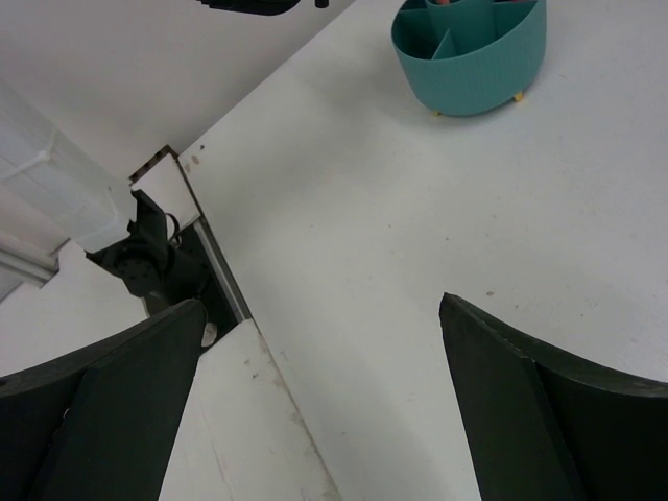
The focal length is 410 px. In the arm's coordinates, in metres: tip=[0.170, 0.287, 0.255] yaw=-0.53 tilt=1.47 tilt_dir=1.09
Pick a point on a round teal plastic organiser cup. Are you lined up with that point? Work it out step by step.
Round teal plastic organiser cup: pixel (442, 52)
Where the gripper would land if lowered vertically: (458, 424)
Error right in the image ~ 0.059 m (measured parallel to the ground, though from here the point appears left of the landing spot)
Error up in the image ~ 0.332 m
Image right, in the arm's axes = (cos(yaw), sin(yaw)) = (cos(-0.53), sin(-0.53)) = (0.863, -0.506)
Image up, in the arm's axes = (-sin(yaw), cos(yaw)) = (0.506, 0.863)
Move = error right * image right + error up * image up = 0.059 * (0.863, -0.506) + 0.332 * (0.506, 0.863) = (0.219, 0.257) m
Target = tip + move = (0.170, 0.287) + (0.219, 0.257) = (0.389, 0.544) m
Distance to move = sqrt(0.219**2 + 0.257**2) = 0.338 m
Lined up (within 0.02 m)? 0.338 >= 0.02, so no
